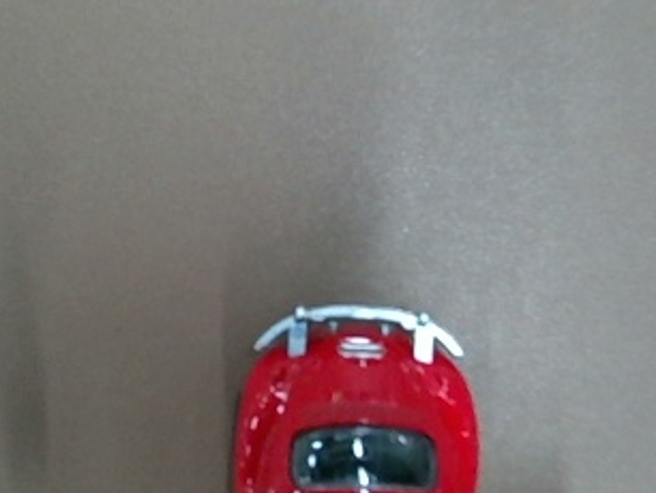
farther target (the surface at 108,133, the surface at 311,468)	surface at 108,133
the surface at 404,247 farther than the surface at 275,408 by (centimetres)	2.3
the surface at 552,395 z-depth (centimetres)	16.7
